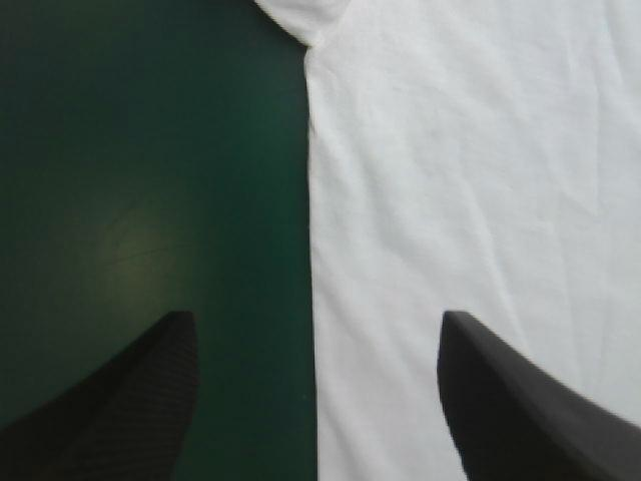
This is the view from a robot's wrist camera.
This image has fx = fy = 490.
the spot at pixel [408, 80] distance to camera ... 21.5cm
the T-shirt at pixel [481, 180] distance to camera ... 21.4cm
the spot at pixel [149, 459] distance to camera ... 9.1cm
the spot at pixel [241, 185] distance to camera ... 22.3cm
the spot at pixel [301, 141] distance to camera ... 21.9cm
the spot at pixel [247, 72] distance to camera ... 21.6cm
